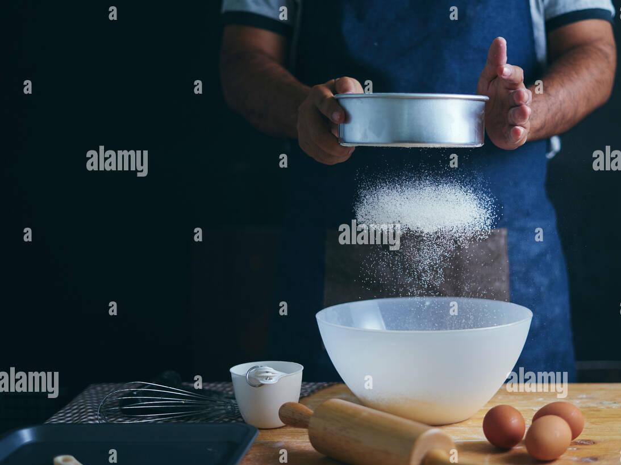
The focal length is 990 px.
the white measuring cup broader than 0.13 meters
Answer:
no
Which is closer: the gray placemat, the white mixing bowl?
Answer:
white mixing bowl
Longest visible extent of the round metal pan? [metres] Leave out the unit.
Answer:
0.165
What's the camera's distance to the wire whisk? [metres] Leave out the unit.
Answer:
1.249
